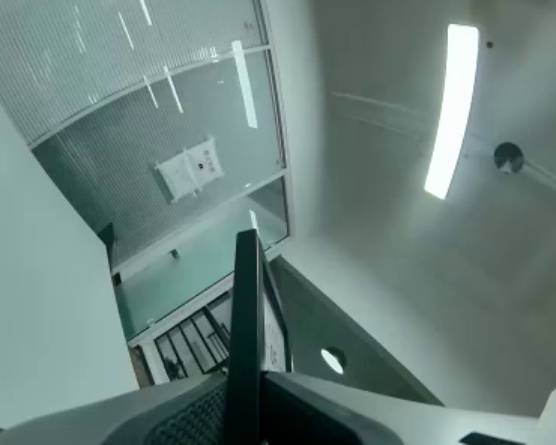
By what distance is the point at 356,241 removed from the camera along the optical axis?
2.140 meters

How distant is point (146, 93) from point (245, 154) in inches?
19.40

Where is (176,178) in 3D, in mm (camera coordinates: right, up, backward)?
(-429, 204, -931)

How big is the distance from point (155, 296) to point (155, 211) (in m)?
0.901

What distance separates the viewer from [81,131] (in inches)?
23.45

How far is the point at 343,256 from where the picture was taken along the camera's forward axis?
81.31 inches

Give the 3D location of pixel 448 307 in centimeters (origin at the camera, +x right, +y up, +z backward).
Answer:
(151.9, -66.3, -170.8)

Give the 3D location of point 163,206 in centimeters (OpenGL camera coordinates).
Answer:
(-52.4, 8.8, -97.6)

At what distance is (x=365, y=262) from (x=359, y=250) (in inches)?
4.97

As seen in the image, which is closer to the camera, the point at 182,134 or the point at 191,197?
the point at 182,134

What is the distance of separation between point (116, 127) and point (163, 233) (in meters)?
0.562

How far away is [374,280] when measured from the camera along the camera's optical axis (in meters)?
1.934

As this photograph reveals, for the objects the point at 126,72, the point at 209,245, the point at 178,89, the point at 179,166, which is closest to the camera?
the point at 126,72

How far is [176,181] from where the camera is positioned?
94.1 cm

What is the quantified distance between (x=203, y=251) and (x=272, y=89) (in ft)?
3.820

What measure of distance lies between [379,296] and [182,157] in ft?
6.018

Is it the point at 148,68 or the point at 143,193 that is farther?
the point at 143,193

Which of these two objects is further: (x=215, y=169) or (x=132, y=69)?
(x=215, y=169)

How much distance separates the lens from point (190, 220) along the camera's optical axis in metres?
1.102

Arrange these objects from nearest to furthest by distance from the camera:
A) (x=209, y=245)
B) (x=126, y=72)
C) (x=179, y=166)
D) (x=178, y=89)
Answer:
1. (x=126, y=72)
2. (x=178, y=89)
3. (x=179, y=166)
4. (x=209, y=245)

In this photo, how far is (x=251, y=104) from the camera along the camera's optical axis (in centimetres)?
91.1

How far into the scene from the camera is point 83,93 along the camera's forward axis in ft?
1.748

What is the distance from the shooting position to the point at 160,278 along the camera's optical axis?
4.962 ft
